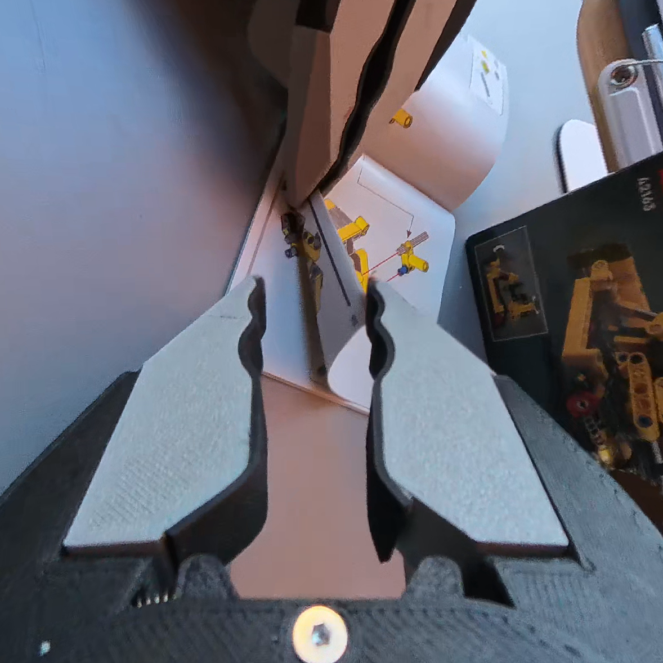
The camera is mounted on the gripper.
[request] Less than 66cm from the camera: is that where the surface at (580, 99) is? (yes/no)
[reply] yes
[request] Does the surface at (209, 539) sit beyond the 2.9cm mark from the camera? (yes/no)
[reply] yes
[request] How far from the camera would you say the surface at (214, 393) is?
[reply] Its depth is about 8.8cm.
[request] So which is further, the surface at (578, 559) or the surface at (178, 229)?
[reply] The surface at (178, 229) is the farther one.
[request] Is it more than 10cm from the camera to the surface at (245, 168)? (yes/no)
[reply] yes
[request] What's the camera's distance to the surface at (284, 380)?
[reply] About 18.1cm from the camera.
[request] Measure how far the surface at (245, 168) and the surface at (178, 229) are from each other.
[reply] It comes to 4.2cm.
